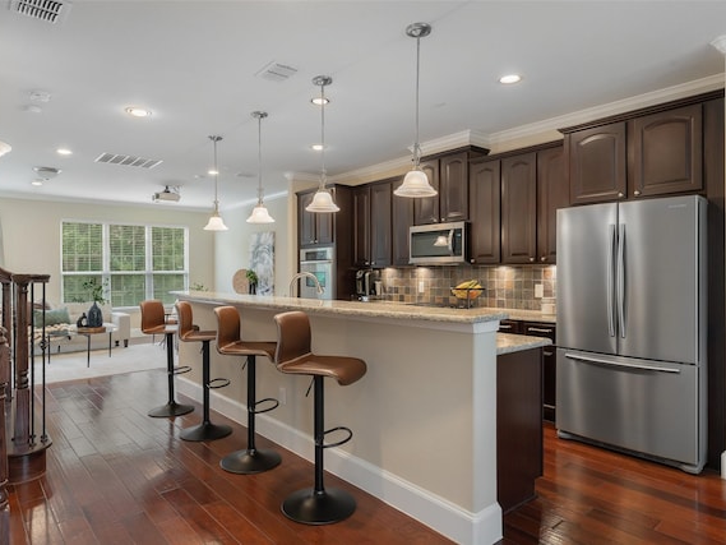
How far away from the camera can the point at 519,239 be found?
4.50 m

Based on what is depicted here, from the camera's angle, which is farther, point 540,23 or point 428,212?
point 428,212

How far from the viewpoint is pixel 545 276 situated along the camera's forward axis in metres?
4.57

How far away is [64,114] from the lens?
4.14 meters

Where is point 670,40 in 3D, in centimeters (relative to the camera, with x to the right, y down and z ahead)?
(186, -140, 289)

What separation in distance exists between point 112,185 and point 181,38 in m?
5.52

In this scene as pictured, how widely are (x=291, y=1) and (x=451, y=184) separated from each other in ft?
9.58

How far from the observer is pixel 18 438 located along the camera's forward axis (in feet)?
10.7

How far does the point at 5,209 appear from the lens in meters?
7.99

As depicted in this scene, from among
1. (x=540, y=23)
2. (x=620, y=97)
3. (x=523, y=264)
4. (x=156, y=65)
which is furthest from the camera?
(x=523, y=264)

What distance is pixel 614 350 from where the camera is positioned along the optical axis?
11.1ft

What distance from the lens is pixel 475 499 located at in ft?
7.33

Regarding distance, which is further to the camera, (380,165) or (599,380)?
(380,165)

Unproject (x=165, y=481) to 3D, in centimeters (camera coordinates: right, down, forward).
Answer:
(-121, 128, 290)

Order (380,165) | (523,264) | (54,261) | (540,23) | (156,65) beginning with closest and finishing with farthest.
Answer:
(540,23) < (156,65) < (523,264) < (380,165) < (54,261)

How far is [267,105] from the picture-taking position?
13.0ft

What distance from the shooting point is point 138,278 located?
9.55 metres

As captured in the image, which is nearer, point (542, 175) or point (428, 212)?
point (542, 175)

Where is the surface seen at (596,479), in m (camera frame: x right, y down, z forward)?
(1.45, 1.28, 2.97)

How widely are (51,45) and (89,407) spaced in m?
3.21

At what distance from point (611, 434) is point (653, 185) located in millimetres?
1803

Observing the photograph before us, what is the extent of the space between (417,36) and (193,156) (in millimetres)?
3742

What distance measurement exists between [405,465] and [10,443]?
111 inches
